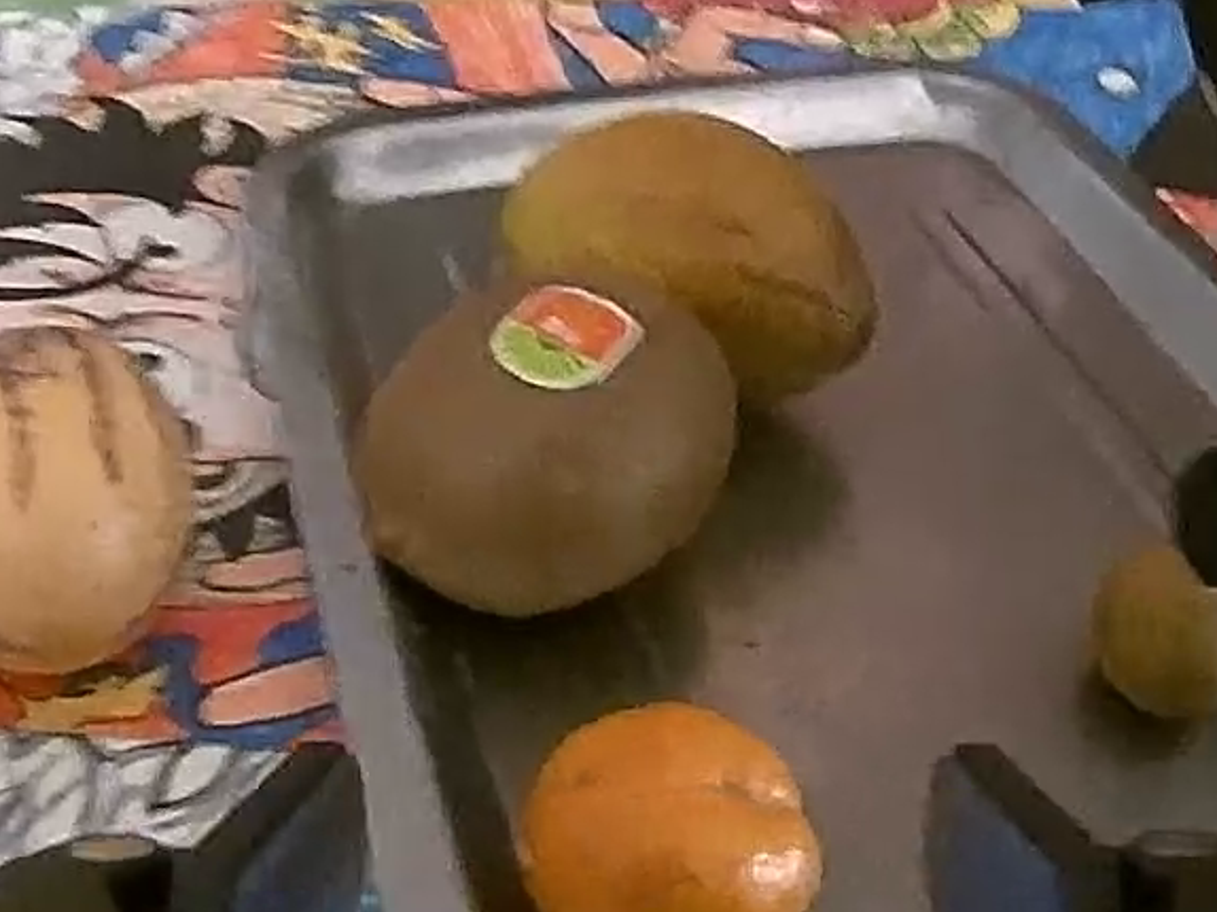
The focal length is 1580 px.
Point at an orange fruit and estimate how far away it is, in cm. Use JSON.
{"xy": [671, 838], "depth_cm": 18.7}
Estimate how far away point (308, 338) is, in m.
0.296
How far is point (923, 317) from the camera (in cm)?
33.2
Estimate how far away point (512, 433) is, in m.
0.228
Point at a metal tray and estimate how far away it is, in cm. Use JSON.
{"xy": [1080, 283], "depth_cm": 34.6}
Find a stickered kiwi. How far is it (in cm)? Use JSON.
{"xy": [550, 442], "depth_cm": 22.8}
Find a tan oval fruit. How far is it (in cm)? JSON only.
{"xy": [692, 251], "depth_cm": 27.3}
